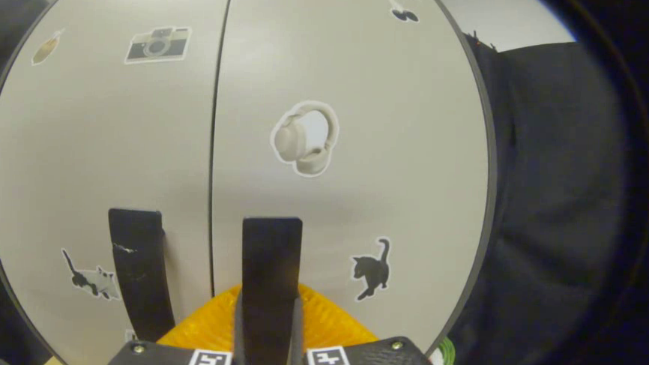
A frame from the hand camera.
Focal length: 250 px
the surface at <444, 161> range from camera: 173 millimeters
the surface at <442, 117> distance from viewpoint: 172 millimeters
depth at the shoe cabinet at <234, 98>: 125 millimeters
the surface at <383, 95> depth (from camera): 155 millimeters
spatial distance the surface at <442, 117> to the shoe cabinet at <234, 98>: 156 millimeters
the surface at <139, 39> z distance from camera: 101 millimeters
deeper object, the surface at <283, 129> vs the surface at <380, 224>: the surface at <380, 224>
